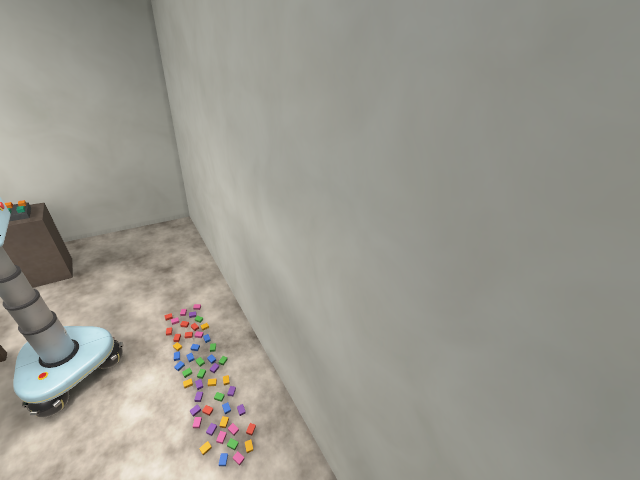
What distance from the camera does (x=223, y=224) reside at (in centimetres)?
234.9

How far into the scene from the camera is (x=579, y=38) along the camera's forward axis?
1.339 ft

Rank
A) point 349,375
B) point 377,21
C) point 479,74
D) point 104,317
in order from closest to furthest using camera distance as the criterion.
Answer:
point 479,74, point 377,21, point 349,375, point 104,317

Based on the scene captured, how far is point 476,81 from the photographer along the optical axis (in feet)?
1.74

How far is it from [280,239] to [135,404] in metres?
1.49

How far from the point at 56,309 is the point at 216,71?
2288 millimetres

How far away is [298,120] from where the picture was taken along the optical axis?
3.453ft

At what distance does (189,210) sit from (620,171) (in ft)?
12.27

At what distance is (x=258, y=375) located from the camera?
211.6 cm

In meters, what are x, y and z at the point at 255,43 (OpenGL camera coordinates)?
(-0.255, 0.776, -1.168)

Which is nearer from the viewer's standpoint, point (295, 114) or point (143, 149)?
point (295, 114)

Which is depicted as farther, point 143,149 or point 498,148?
point 143,149

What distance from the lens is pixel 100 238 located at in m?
3.15

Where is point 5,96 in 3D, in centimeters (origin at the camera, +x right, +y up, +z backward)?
(-242.8, 110.8, -228.3)

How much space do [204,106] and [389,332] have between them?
72.60 inches

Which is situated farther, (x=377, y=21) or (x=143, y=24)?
(x=143, y=24)

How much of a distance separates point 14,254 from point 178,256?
3.908 feet

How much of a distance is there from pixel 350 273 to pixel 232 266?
5.452 ft

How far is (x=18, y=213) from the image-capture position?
226.3cm

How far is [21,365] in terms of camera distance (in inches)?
68.91

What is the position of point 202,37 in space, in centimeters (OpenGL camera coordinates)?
(-65.6, 113.1, -165.2)

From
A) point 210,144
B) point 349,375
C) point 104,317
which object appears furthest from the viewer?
point 104,317

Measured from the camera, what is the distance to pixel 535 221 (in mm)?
511
